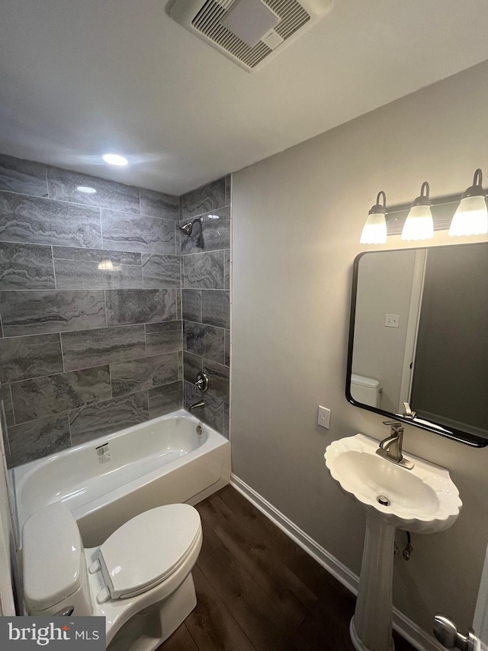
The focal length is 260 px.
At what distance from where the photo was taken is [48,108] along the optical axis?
4.01 feet

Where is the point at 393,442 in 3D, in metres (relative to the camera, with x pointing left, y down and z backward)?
(-0.66, 0.52, -1.17)

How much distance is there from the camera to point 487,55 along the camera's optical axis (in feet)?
2.95

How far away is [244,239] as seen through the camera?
188 cm

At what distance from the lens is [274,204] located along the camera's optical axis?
1.66 meters

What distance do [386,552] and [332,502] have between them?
0.43 metres

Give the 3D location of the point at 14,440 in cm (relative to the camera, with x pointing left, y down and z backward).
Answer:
(162, 81, -186)

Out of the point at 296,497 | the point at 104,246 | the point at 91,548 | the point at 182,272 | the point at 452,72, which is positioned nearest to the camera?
the point at 452,72

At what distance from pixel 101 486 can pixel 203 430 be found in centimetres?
90

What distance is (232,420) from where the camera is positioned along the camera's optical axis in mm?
2182

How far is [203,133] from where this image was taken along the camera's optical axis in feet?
4.63

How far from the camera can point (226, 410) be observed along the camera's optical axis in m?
2.21

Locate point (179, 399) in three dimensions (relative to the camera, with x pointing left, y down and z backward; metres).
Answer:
(0.67, 0.77, -2.75)

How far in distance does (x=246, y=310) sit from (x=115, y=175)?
1.43 meters

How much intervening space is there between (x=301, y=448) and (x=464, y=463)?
834mm

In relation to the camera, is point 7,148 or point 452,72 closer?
point 452,72

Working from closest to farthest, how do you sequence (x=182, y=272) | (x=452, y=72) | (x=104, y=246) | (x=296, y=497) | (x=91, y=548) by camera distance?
(x=452, y=72), (x=91, y=548), (x=296, y=497), (x=104, y=246), (x=182, y=272)

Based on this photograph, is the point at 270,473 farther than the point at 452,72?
Yes

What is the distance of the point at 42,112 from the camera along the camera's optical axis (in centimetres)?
125

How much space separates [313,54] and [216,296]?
1.52 m

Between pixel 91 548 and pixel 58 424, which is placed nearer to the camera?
pixel 91 548

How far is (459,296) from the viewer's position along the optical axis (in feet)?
3.46

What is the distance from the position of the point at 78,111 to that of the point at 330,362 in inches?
69.8
